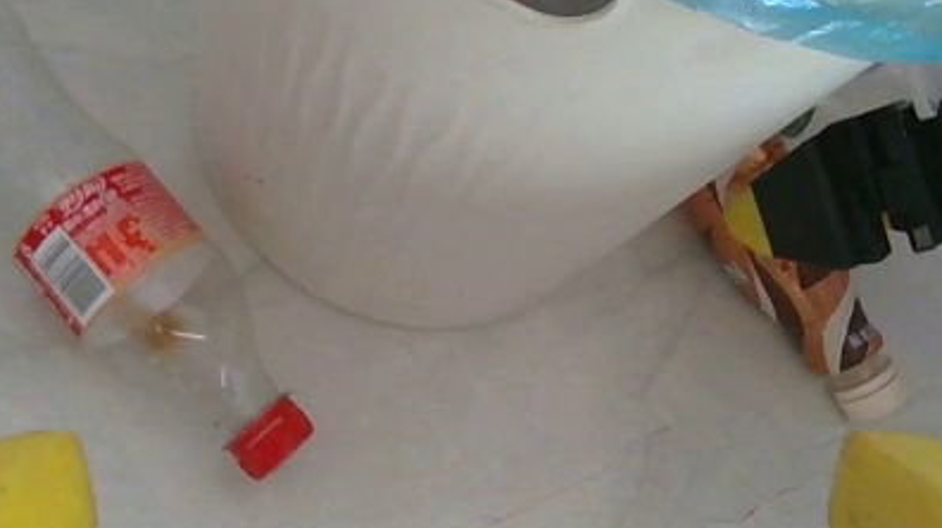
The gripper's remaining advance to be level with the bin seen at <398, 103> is 17.4 cm.
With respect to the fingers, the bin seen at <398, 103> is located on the left.
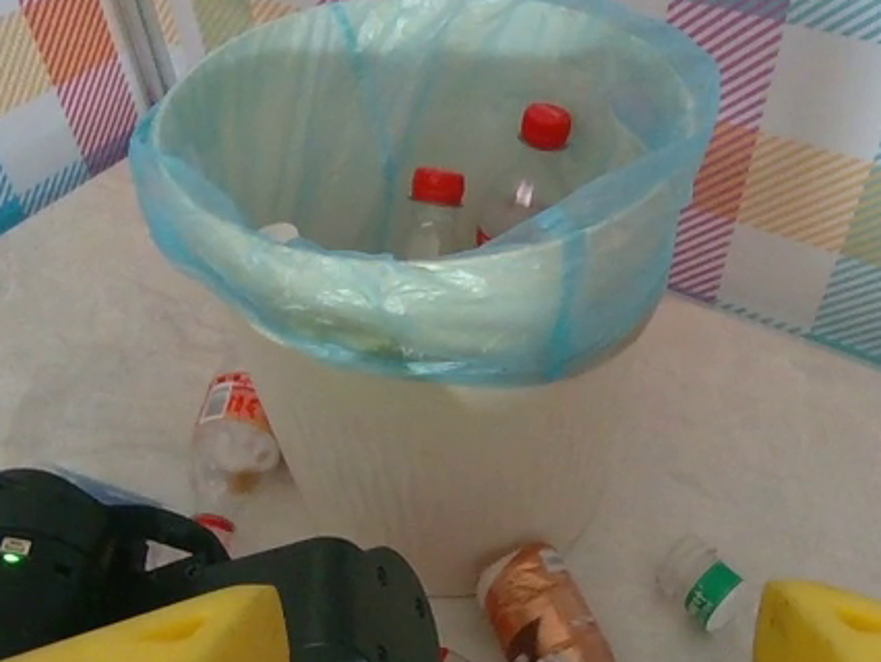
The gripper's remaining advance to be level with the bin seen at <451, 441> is 25.7 cm.
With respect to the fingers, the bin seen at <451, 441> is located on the left.
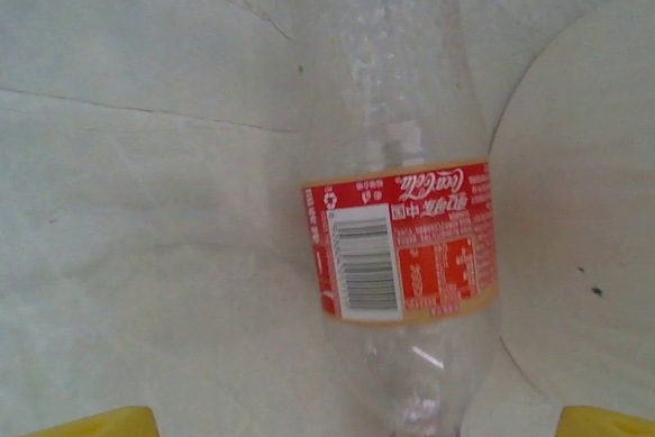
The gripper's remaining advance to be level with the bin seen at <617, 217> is 5.8 cm.
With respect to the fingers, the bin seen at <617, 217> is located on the right.
